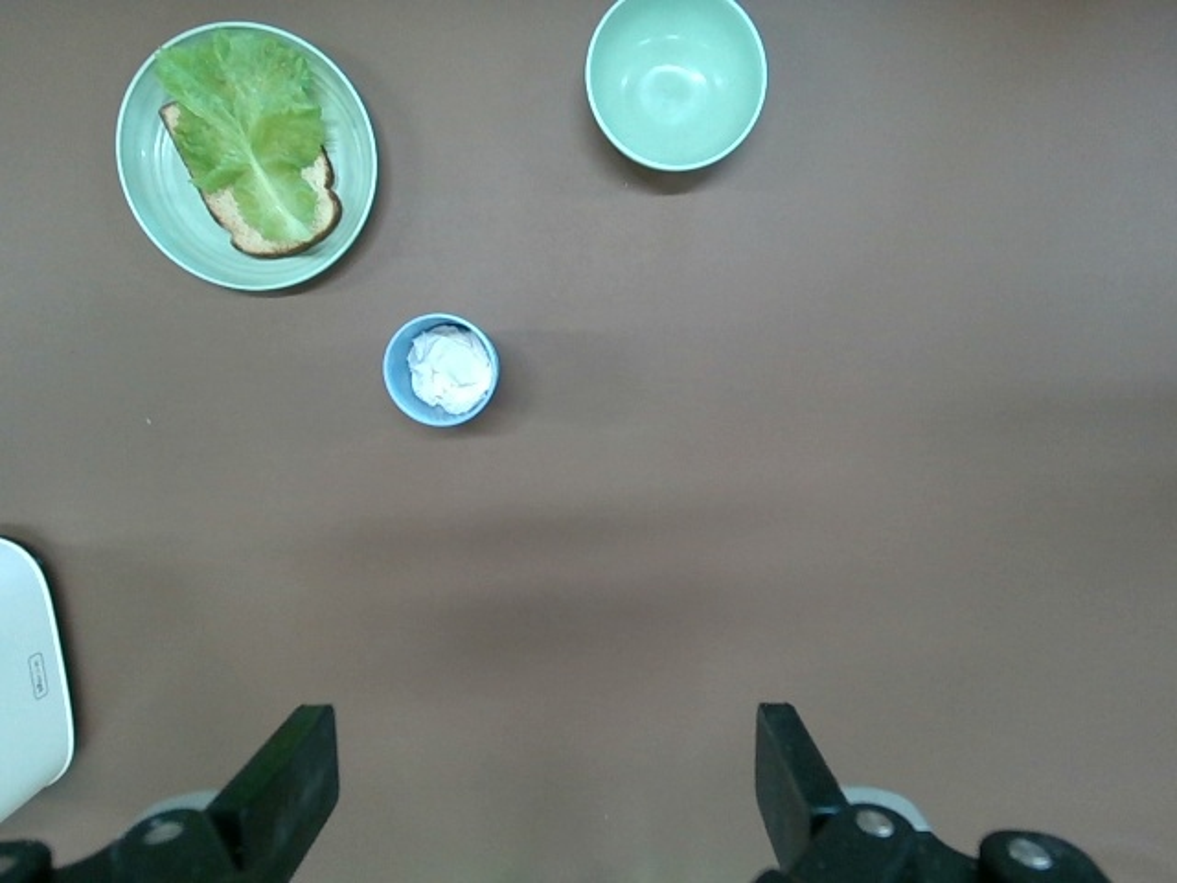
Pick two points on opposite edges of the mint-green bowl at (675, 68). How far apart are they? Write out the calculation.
Physical span: about 13.4 cm
Opposite edges: (587, 85), (765, 85)
Span in pixels = 765 - 587 = 178 px
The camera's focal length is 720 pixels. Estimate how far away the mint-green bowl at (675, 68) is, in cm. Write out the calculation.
Distance from the camera = focal length * physical span / span in pixels = 720 * 13.4 / 178 = 54.2 cm
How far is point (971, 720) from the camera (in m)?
0.661
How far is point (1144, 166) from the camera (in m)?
0.593
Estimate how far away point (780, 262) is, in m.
0.596
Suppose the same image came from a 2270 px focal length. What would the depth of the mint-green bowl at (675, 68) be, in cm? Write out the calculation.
Distance from the camera = focal length * physical span / span in pixels = 2270 * 13.4 / 178 = 170.9 cm
